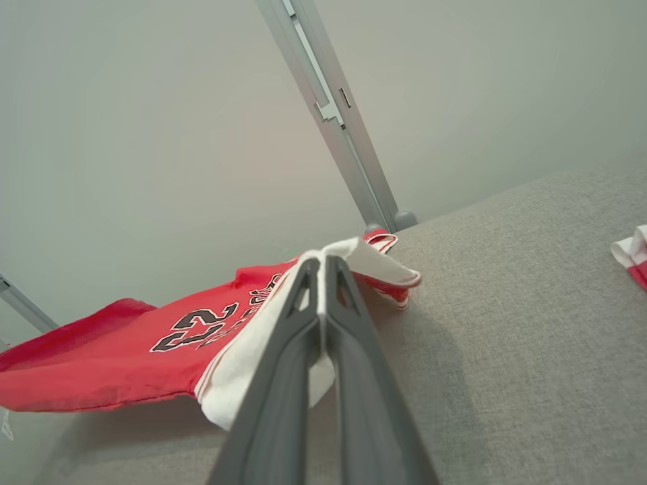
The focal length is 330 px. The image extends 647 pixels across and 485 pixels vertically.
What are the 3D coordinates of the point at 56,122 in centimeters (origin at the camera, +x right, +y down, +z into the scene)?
(-53.1, -23.9, 63.4)

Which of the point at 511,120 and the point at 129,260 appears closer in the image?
the point at 511,120

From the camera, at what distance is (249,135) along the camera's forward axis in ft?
2.041

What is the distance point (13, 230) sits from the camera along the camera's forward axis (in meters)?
0.781

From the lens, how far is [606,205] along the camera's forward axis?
0.271m

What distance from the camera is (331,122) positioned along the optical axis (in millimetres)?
601

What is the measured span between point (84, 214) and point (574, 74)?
3.248 ft

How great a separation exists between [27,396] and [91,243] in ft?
2.157

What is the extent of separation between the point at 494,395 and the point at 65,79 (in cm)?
80.4

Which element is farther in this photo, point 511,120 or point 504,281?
point 511,120

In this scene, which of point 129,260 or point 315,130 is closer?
point 315,130

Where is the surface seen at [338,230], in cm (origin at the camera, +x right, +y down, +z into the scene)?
(3.3, -2.4, 70.8)

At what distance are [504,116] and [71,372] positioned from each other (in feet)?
2.206

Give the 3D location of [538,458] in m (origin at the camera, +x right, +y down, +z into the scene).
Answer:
(0.099, 0.100, 0.154)

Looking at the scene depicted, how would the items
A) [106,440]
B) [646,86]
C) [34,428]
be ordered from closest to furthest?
[106,440] → [34,428] → [646,86]

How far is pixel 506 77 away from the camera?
54.0cm

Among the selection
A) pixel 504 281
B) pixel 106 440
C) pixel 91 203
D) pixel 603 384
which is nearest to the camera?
pixel 603 384

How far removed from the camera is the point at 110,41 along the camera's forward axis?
553 millimetres

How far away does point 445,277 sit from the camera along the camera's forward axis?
279 millimetres

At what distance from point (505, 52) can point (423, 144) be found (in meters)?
0.181

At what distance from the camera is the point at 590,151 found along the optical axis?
581 millimetres

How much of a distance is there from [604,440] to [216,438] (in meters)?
0.233

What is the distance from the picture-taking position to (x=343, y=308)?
3.23 inches
